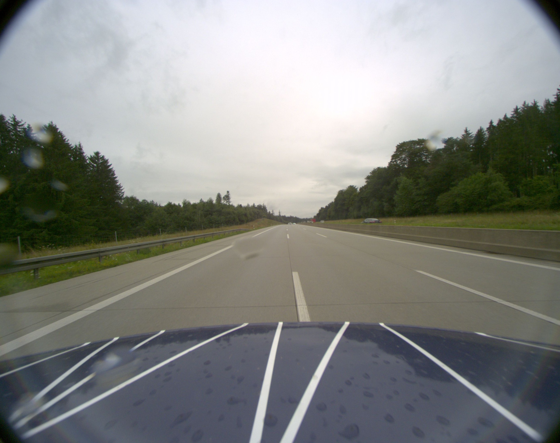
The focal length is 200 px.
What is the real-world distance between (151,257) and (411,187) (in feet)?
237

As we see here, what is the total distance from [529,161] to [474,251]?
2672 inches

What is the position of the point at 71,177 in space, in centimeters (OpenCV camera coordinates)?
(-4329, -961, 4054)

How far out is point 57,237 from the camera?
1473 inches

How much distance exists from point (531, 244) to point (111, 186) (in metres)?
76.3

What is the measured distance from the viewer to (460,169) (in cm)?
4858

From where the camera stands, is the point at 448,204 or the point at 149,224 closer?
the point at 448,204

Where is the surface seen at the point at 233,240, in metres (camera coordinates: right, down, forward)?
(-4.50, 1.60, 18.37)

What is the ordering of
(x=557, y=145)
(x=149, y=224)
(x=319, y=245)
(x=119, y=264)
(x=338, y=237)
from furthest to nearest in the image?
(x=149, y=224) → (x=557, y=145) → (x=338, y=237) → (x=319, y=245) → (x=119, y=264)

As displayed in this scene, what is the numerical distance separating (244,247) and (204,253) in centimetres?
280

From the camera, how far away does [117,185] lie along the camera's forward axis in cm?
5979

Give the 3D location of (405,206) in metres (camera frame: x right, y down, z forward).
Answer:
(39.84, -5.48, 63.12)

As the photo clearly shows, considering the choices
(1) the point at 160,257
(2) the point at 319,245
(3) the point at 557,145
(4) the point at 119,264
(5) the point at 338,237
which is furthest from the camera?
(3) the point at 557,145

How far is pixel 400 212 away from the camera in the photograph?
6597cm

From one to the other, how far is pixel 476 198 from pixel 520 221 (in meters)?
22.7

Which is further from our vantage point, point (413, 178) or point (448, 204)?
point (413, 178)

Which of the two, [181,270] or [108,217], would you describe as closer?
[181,270]

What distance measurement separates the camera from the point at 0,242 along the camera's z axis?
32.9 meters

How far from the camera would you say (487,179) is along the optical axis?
3964 centimetres

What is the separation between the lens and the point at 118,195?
58.6m

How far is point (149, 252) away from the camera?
1032cm

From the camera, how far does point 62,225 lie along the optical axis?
38.4m

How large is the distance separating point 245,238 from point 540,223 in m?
34.6
